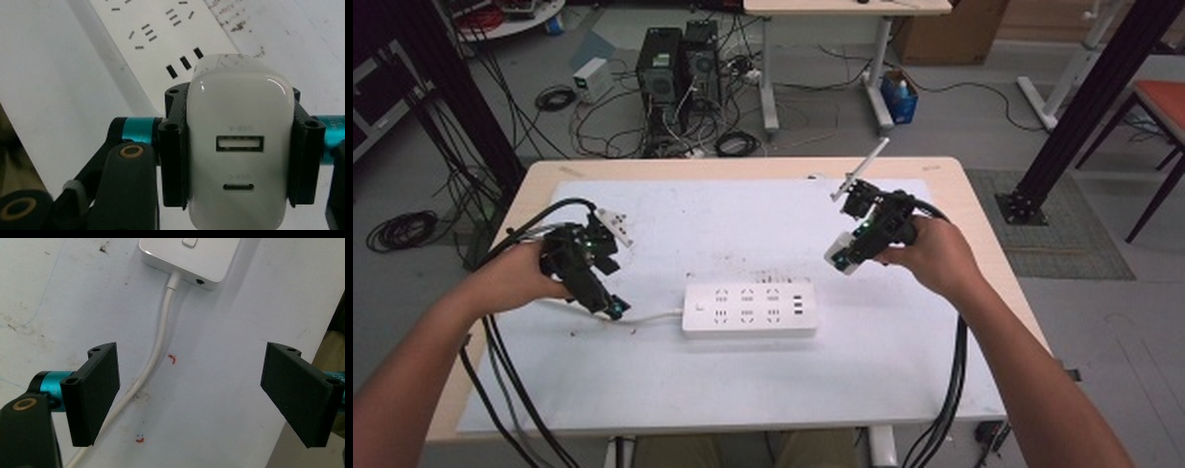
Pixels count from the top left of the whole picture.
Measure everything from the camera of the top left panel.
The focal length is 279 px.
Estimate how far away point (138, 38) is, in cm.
24.5
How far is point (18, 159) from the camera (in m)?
0.423
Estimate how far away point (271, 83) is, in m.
0.079
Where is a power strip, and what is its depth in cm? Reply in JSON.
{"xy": [147, 7], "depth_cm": 24.8}
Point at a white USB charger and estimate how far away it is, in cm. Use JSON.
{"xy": [240, 150], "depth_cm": 8.3}
